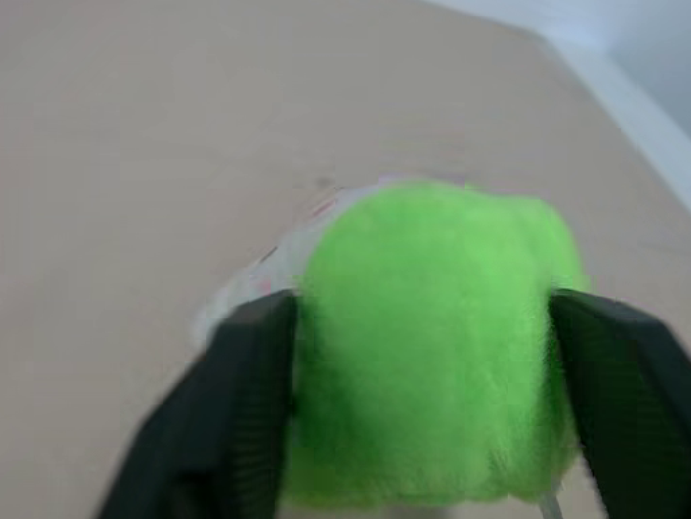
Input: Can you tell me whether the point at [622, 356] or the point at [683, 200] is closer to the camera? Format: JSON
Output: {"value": "point at [622, 356]"}
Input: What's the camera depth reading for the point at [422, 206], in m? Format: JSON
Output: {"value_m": 0.097}
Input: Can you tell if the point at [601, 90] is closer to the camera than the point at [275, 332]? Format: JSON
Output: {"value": false}
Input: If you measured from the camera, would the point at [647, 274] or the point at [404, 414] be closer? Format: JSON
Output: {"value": "point at [404, 414]"}
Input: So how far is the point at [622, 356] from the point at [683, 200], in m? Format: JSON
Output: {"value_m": 0.356}
